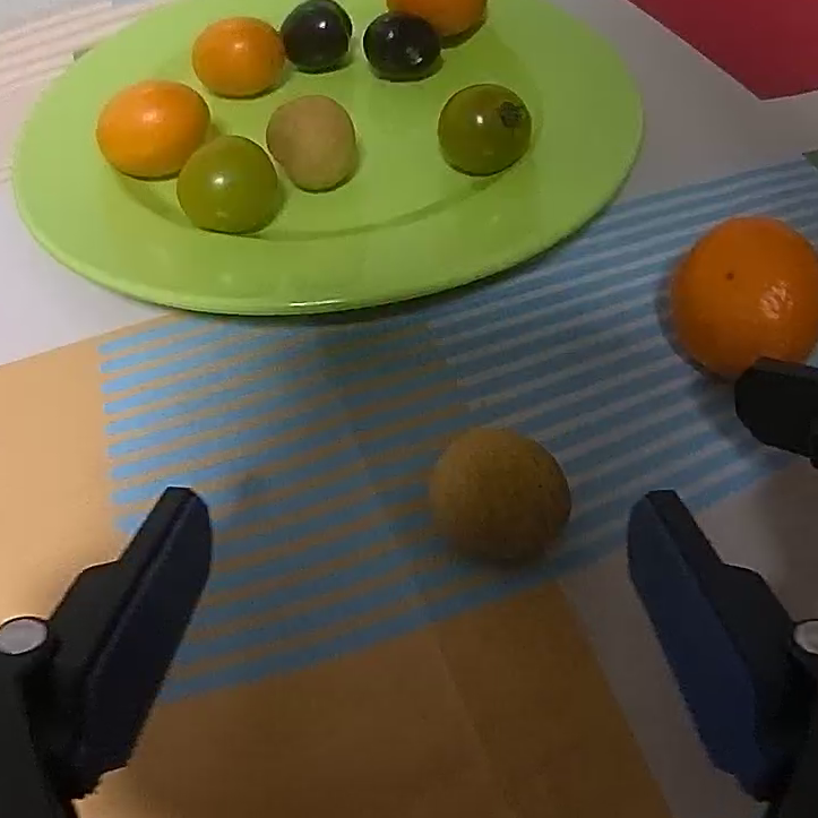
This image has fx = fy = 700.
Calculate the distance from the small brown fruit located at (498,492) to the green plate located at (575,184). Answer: Taking depth into account, the small brown fruit and the green plate are 10.2cm apart.
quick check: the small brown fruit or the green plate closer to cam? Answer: Between the green plate and the small brown fruit, the nearer to the camera turns out to be the small brown fruit.
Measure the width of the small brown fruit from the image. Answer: A gripper closing on the small brown fruit needs an opening of about 2.9cm.
